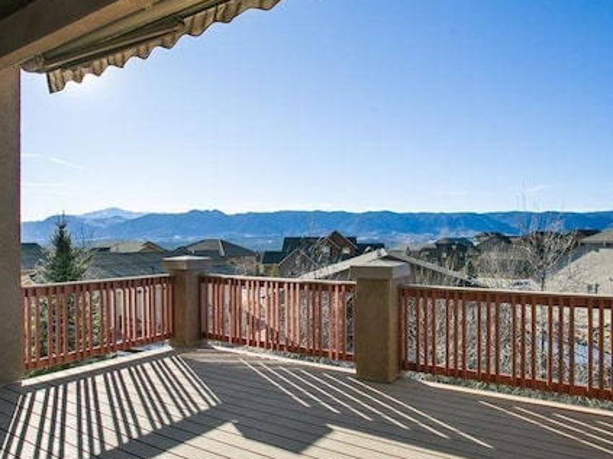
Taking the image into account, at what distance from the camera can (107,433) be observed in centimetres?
278

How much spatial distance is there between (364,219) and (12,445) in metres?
28.4

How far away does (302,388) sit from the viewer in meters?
3.73

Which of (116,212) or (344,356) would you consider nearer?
(344,356)

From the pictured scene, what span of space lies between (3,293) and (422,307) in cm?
364

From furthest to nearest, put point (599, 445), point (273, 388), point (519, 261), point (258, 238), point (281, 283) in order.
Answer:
1. point (258, 238)
2. point (519, 261)
3. point (281, 283)
4. point (273, 388)
5. point (599, 445)

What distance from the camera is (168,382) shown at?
3.86 meters

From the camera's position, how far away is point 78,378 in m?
3.97

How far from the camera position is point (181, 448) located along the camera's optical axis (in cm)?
257

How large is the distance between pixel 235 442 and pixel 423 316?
2.07 meters

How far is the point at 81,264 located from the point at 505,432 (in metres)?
11.8

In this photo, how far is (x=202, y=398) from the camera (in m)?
3.45

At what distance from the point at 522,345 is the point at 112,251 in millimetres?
16503

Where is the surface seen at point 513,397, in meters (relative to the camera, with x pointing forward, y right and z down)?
(3.42, 1.65, 1.34)

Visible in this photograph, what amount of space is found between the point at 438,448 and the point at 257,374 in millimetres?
2042

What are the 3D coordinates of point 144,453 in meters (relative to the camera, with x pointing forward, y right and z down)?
(2.49, -0.93, 1.30)

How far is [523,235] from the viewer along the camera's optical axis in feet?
39.2

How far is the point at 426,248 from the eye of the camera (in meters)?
15.8

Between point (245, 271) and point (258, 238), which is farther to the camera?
point (258, 238)

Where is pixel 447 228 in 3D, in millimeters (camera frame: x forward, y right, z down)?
(24473, 7825, -30)

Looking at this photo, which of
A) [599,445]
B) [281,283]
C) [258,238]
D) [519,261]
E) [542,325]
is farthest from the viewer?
[258,238]

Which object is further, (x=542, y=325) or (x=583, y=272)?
(x=583, y=272)

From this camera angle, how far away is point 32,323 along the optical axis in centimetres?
416
